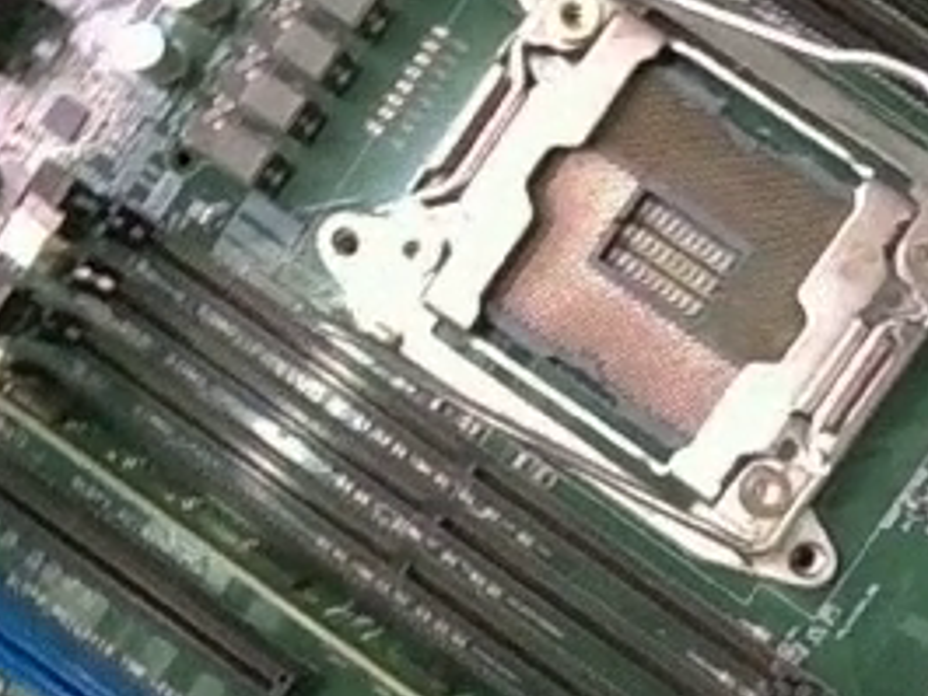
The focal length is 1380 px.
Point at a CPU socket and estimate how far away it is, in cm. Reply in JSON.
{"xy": [667, 250], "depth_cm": 22.9}
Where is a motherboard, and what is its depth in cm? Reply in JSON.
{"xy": [467, 372], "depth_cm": 23.3}
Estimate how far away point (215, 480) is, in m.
0.236
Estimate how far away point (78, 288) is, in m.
0.229
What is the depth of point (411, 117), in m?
0.233
